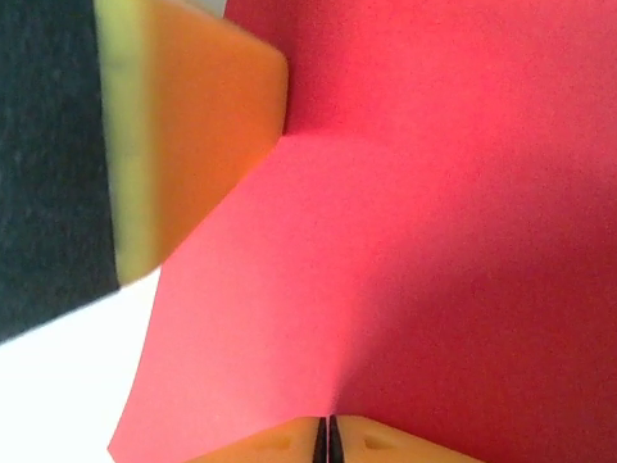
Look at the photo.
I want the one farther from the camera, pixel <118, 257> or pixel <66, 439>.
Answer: pixel <66, 439>
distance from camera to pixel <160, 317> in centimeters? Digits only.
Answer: 12.0
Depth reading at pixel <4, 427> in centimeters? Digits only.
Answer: 20.0
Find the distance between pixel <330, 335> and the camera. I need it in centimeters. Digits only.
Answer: 9.0
